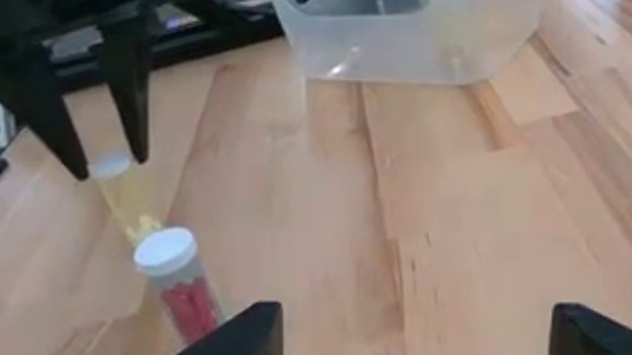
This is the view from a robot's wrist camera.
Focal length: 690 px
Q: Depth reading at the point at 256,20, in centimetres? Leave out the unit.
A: 71.5
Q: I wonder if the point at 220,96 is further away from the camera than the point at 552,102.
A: yep
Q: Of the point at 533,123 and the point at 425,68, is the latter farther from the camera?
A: yep
